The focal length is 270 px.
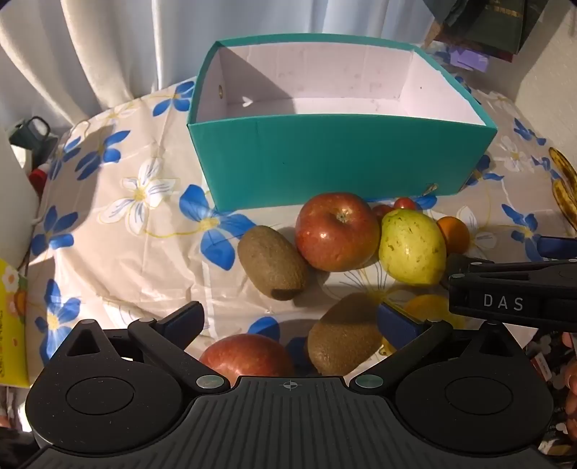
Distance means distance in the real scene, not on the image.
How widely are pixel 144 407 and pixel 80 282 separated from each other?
0.261 m

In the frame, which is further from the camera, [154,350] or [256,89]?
[256,89]

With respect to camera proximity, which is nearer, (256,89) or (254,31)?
(256,89)

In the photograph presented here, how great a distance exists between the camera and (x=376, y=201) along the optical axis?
272 mm

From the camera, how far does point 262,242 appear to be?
20.9 cm

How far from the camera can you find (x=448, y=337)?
0.242ft

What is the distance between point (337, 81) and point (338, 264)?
0.965 feet

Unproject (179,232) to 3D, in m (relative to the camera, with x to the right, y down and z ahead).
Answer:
(-0.108, -0.006, 0.253)

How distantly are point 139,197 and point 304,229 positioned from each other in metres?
0.203

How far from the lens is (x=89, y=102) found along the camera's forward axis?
35.9cm

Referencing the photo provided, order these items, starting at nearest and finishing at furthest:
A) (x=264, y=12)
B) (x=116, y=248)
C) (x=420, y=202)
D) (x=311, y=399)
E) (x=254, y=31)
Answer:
(x=311, y=399)
(x=116, y=248)
(x=420, y=202)
(x=264, y=12)
(x=254, y=31)

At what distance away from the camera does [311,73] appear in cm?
33.3

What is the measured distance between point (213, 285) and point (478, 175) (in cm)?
36.0

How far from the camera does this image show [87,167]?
31.2 centimetres

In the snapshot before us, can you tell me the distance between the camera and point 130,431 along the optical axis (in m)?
0.036

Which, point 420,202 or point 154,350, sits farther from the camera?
point 420,202

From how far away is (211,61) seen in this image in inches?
10.20

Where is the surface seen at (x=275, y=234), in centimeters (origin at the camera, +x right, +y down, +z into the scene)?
(-1.0, -0.3, 21.5)

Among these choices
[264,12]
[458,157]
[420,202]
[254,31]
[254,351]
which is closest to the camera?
[254,351]

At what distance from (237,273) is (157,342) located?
15.9 cm

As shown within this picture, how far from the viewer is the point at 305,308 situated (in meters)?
0.218

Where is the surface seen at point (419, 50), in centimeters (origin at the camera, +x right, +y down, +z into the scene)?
(18.7, -26.6, 27.9)

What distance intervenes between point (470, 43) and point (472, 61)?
1.68 inches
